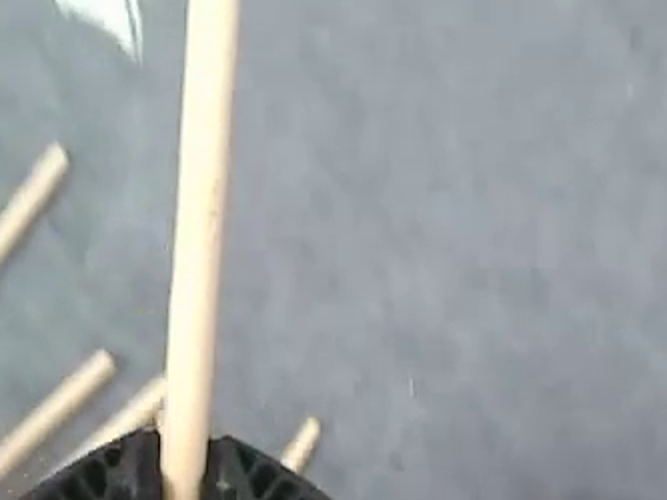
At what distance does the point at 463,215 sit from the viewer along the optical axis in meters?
0.306

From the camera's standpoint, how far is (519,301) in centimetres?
30.2

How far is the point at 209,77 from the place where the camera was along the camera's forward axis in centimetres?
12.1

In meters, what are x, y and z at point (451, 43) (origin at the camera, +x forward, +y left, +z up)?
(0.321, -0.040, 0.071)

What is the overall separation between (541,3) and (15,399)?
0.731 ft

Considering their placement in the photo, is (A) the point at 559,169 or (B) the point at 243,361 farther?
(A) the point at 559,169

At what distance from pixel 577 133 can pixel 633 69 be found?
3.2 cm

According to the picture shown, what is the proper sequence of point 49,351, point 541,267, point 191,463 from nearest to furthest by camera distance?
1. point 191,463
2. point 49,351
3. point 541,267

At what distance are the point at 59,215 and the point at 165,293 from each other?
0.042 meters

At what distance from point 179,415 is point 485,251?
196mm

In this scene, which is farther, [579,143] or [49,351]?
[579,143]

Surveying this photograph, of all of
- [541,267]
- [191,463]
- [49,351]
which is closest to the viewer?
[191,463]

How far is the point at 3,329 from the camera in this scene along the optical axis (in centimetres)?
27.1

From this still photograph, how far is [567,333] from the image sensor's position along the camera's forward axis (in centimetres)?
30.2

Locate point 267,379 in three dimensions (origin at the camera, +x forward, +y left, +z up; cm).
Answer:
(28.1, 2.1, -4.1)

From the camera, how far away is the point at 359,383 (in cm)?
28.6

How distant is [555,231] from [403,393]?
76 millimetres

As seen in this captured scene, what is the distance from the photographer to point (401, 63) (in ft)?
1.036

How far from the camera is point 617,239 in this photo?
31.3 cm

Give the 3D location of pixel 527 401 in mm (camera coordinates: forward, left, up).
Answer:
(294, -62, -49)

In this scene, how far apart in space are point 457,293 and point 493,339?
1.9 cm

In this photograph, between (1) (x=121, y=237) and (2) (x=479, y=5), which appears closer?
(1) (x=121, y=237)

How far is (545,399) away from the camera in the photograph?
0.968 ft
